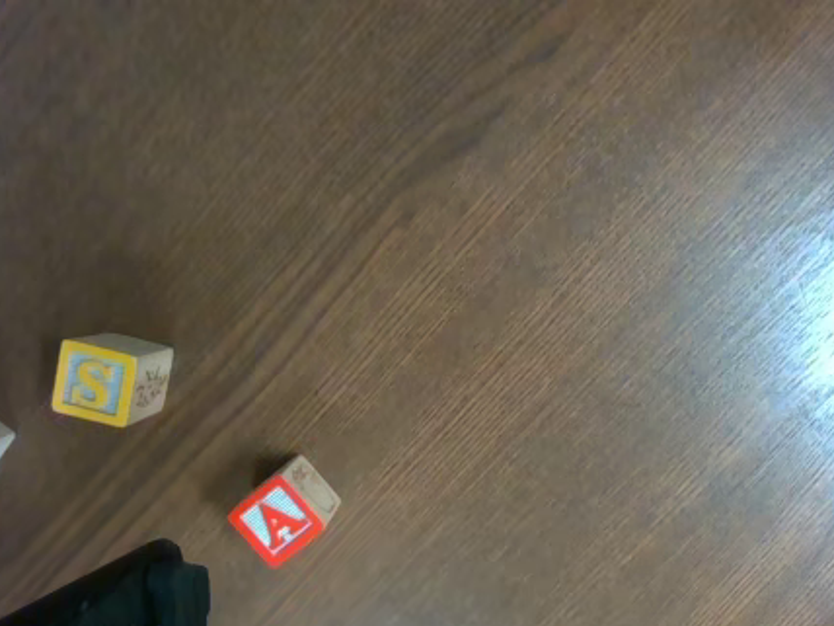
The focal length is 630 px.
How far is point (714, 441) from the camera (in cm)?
29.5
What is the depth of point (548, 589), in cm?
30.1
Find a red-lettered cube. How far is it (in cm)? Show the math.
Pixel: (281, 517)
Edges: (263, 484), (311, 540)
Size in the image = sqrt((311 - 263)^2 + (540 - 484)^2) = 74 px
True size ≈ 3.1 cm
Depth = focal length * true size / size in the image = 630 * 3.1 / 74 = 26.4 cm
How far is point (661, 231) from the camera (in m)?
0.282
